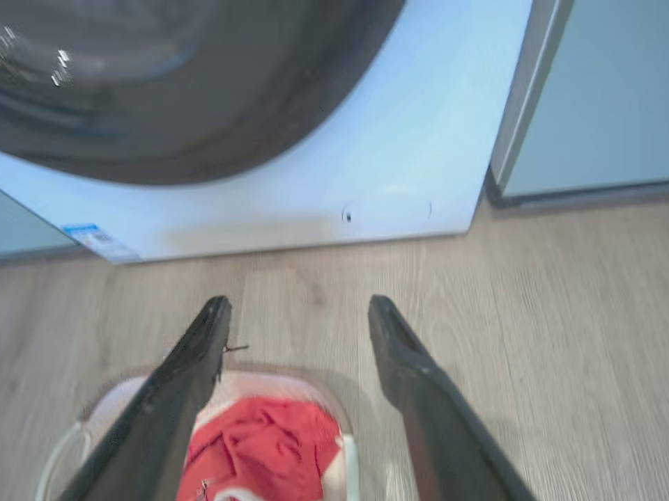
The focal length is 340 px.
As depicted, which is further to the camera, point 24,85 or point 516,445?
point 516,445

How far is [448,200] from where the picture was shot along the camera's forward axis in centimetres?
43.8

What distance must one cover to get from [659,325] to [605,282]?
0.07 meters

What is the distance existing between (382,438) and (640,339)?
330 mm

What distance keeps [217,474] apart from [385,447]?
19.7cm

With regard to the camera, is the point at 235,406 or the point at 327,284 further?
the point at 327,284

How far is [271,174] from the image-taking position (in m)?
0.38

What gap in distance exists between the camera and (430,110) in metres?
0.31

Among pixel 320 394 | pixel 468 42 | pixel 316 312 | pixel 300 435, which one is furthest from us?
pixel 316 312

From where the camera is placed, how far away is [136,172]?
0.32 meters

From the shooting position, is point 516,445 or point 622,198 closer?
point 516,445

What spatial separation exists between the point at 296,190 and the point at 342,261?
173mm

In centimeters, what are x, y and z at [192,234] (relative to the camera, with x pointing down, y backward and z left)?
(-2.4, -49.7, 21.3)

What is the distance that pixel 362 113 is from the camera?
1.023 ft

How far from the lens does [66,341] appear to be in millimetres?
560

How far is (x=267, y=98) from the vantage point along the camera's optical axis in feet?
0.84

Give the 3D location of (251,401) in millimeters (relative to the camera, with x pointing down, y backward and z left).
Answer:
(182, -407, 101)

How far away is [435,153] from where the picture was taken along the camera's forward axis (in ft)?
1.19

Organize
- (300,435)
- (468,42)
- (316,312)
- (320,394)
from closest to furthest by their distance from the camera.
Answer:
(468,42)
(320,394)
(300,435)
(316,312)

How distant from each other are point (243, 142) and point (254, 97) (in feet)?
0.14

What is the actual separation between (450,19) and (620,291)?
0.42 meters

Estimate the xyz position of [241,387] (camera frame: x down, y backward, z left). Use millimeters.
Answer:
(161, -392, 109)

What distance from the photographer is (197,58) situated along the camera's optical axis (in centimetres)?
24.8
